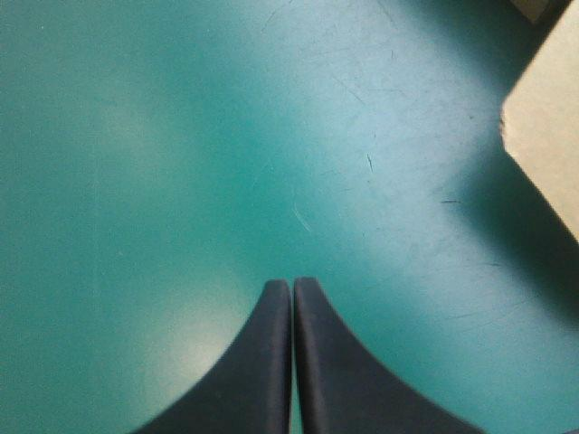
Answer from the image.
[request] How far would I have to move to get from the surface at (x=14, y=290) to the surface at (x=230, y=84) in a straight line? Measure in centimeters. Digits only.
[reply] 20.2
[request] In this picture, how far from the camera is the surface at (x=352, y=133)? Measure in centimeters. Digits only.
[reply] 27.9
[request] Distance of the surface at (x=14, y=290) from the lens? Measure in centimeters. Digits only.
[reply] 30.5
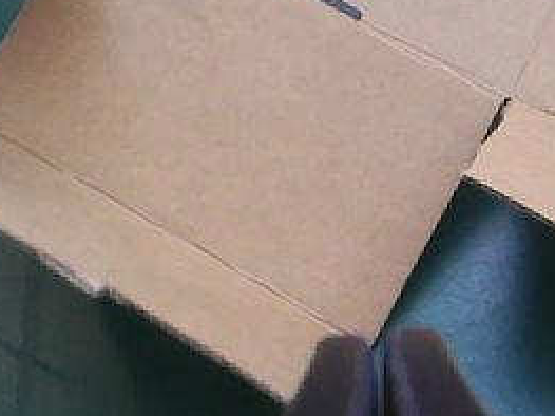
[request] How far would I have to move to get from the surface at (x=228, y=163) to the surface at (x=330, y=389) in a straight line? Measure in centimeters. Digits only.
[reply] 29.3
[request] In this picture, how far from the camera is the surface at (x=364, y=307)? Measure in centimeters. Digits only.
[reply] 38.7
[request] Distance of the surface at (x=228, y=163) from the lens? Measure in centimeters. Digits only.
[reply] 39.2
